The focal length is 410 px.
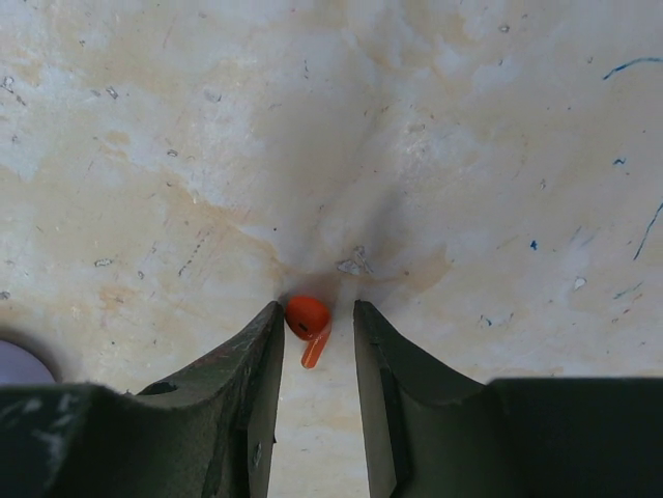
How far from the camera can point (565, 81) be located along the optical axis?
114 mm

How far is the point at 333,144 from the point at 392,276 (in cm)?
5.1

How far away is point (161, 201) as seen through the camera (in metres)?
0.130

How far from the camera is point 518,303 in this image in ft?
0.495

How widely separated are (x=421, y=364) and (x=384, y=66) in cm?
7.9

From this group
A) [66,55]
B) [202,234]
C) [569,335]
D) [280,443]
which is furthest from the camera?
[280,443]

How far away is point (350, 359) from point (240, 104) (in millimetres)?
103

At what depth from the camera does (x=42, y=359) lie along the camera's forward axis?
0.161m

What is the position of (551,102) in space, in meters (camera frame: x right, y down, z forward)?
(0.064, -0.044, 0.117)

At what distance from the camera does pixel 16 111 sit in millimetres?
116

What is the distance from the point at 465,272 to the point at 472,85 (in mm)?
62

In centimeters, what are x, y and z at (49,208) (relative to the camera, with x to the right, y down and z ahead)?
(-9.2, -1.4, 13.0)

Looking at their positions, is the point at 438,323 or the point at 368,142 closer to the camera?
the point at 368,142

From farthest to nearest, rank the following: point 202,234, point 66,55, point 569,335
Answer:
point 569,335 → point 202,234 → point 66,55

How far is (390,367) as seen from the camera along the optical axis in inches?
3.34

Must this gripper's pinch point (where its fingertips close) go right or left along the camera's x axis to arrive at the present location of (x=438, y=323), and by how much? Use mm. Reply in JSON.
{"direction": "right", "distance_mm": 45}

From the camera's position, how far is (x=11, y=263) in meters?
0.140

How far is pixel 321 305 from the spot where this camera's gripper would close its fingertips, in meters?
0.001

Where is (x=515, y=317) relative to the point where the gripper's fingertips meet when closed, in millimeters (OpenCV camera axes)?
(74, 5, 5)

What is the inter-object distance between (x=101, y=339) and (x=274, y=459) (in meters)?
0.097

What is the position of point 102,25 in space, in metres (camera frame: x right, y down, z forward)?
(-0.061, -0.060, 0.106)

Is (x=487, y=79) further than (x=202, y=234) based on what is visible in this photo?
No

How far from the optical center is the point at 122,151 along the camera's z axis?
122 mm

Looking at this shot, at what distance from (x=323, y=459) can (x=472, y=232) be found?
0.429 ft

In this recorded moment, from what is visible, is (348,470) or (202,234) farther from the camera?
(348,470)

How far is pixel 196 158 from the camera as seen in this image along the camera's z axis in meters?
0.123

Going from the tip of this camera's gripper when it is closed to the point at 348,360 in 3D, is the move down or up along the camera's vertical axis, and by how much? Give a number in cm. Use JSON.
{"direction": "down", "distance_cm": 2.3}
